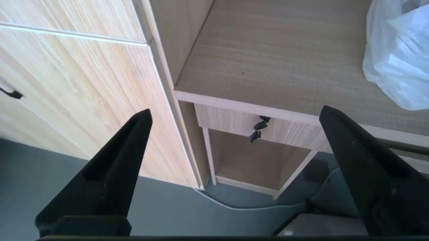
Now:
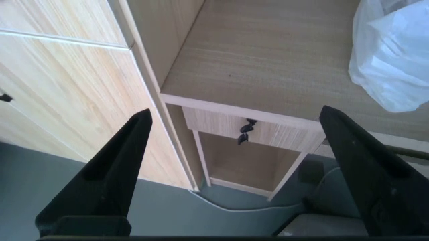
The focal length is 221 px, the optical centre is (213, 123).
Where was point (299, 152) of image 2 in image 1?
[309, 150]
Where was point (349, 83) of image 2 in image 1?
[363, 81]
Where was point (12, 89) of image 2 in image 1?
[23, 86]
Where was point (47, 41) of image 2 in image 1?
[64, 36]
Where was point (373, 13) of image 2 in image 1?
[392, 11]
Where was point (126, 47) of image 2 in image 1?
[144, 43]
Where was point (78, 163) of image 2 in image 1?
[83, 162]
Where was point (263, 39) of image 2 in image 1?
[275, 37]
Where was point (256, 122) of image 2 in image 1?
[269, 119]
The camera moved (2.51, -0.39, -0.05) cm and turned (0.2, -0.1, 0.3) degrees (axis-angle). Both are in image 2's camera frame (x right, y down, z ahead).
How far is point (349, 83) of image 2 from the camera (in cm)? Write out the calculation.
In image 1: (363, 81)
Lens distortion: small
Without the rotation = (363, 81) rotated by (-0.2, 0.1, -0.3) degrees = (363, 81)
Disparity in x = 363 - 349 = 14 px
Pixels from centre = 363 - 213 = 150 px
Depth = (focal length · move right - pixels from centre · move ahead) / disparity = (221 · 2.51 - 150 · (-0.05)) / 14 = (554.71 - (-7.5)) / 14 = 562.21 / 14 = 40.2 cm
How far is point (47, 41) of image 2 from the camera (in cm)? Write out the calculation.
In image 1: (64, 36)
Lens distortion: small
Without the rotation = (64, 36) rotated by (-0.2, 0.1, -0.3) degrees = (64, 38)
Disparity in x = 64 - 47 = 17 px
Pixels from centre = 64 - 213 = -149 px
Depth = (focal length · move right - pixels from centre · move ahead) / disparity = (221 · 2.51 - (-149) · (-0.05)) / 17 = (554.71 - 7.45) / 17 = 547.26 / 17 = 32.2 cm
